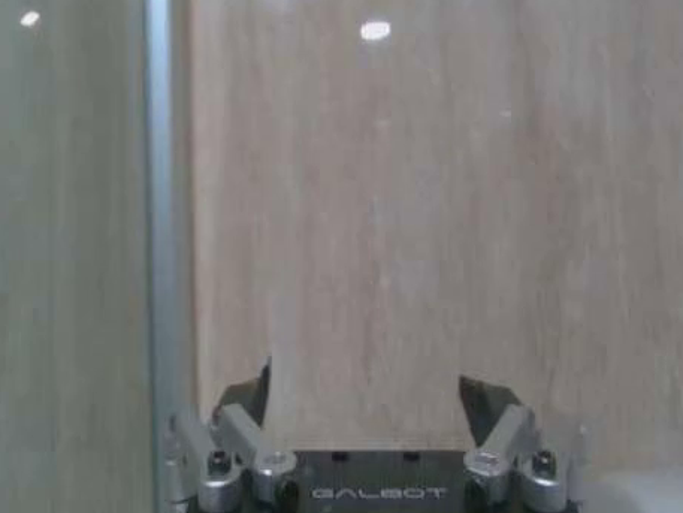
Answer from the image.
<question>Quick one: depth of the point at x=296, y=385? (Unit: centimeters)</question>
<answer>38.7 cm</answer>
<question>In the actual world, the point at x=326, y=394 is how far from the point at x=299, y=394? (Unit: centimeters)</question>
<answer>2.2 cm</answer>
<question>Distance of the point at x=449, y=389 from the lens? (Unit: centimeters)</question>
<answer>37.3 cm</answer>
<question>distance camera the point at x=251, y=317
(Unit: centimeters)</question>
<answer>39.5 cm</answer>
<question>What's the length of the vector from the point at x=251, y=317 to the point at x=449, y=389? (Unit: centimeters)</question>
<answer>16.2 cm</answer>
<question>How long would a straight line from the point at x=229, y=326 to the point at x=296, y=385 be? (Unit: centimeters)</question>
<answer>6.6 cm</answer>
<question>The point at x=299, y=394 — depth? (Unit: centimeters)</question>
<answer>38.6 cm</answer>
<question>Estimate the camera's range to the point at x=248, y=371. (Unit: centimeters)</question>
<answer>39.2 cm</answer>
